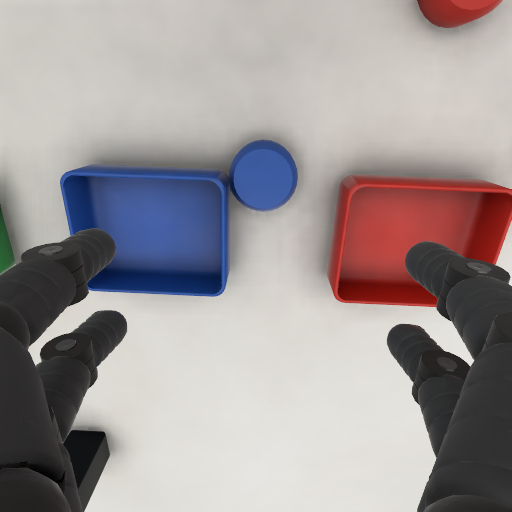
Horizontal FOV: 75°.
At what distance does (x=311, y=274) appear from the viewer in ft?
0.919

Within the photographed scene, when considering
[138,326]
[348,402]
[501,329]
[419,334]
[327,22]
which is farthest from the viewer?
[348,402]

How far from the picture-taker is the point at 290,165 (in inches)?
8.75

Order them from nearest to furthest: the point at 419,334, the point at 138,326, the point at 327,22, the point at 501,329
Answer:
the point at 501,329 → the point at 419,334 → the point at 327,22 → the point at 138,326

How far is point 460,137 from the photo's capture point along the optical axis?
233mm

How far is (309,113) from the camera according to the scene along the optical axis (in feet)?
0.756

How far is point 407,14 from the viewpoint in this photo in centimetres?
20.6

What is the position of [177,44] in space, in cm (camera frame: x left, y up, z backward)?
(5.1, 13.7, -21.7)

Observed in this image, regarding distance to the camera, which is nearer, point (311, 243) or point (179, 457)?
point (311, 243)

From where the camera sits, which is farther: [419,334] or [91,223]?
[91,223]

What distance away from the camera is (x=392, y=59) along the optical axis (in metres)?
0.216

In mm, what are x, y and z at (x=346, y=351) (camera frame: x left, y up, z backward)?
(-84, -89, -311)

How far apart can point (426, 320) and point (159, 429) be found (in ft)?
0.966

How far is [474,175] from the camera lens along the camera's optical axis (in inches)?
9.58

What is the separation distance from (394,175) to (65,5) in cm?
24.5

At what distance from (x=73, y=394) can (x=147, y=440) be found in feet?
1.039

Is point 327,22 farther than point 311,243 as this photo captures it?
No

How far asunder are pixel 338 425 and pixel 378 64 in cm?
33.0

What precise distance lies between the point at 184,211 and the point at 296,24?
0.146 metres

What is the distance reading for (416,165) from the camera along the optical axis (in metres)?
0.242

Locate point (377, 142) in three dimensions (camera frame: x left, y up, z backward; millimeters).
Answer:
(-86, 80, -236)

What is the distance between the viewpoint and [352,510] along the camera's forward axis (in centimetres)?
40.7

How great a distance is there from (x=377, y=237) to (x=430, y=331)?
109 millimetres
